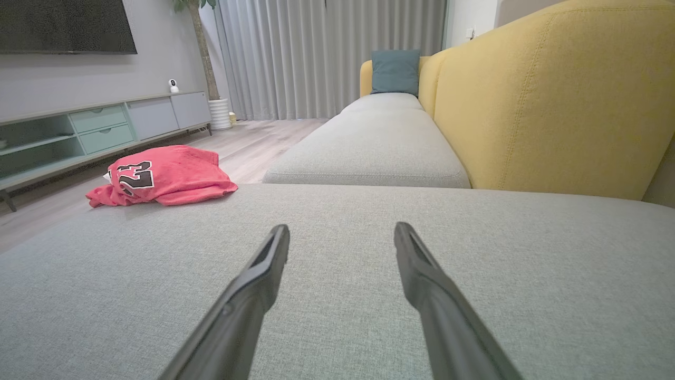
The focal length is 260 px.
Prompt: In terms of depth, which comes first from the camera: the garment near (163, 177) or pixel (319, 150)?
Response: The garment near (163, 177)

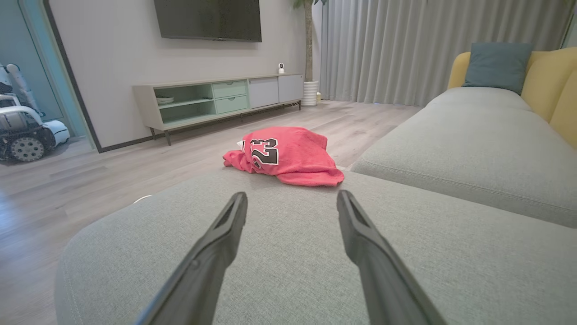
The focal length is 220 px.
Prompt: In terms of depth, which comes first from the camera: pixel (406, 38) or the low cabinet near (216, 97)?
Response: The low cabinet near (216, 97)

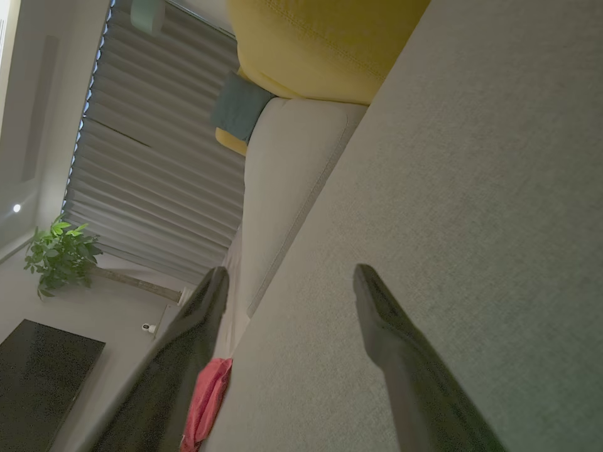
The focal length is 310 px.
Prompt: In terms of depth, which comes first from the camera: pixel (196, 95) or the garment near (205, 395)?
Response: The garment near (205, 395)

